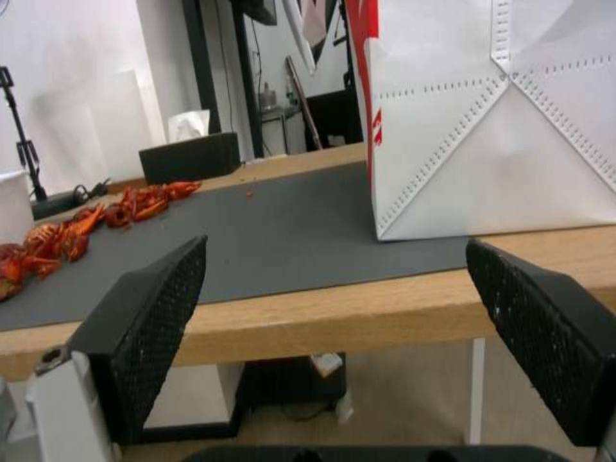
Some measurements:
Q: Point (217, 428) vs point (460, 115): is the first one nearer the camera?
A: No
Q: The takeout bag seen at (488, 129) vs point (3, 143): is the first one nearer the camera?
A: Yes
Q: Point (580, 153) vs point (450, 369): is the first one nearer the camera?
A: Yes
